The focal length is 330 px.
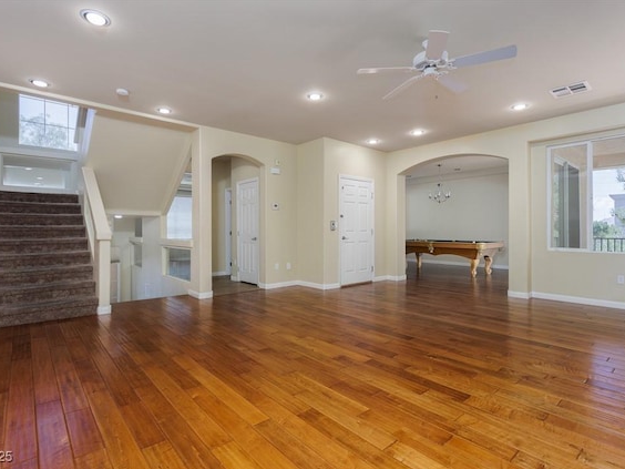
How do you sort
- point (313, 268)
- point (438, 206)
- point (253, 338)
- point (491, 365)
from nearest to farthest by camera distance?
1. point (491, 365)
2. point (253, 338)
3. point (313, 268)
4. point (438, 206)

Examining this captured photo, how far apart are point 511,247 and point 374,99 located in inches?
136

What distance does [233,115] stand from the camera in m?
4.86

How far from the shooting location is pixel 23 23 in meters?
2.63

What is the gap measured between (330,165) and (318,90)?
7.57 feet

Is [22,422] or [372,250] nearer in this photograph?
[22,422]

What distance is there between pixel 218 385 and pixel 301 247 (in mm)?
4313

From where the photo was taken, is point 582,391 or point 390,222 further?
point 390,222

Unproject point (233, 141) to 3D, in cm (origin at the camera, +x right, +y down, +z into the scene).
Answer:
(-137, -160, 572)

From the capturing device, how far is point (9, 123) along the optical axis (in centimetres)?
680

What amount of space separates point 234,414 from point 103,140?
4.95 m

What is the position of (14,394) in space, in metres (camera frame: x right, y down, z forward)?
(-1.98, 1.06, 2.18)

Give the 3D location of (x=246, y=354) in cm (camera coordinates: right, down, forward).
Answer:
(-59, 106, 295)

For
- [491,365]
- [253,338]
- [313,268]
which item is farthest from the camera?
[313,268]

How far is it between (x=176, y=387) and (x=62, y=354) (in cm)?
140

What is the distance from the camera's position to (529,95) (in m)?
4.19

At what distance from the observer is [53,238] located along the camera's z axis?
16.2 feet

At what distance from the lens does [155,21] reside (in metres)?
2.62

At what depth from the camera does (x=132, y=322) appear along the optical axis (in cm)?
393

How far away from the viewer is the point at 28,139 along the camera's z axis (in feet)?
23.0

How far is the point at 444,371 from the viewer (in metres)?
2.60

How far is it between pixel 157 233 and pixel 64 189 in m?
2.71

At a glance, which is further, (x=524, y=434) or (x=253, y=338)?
(x=253, y=338)
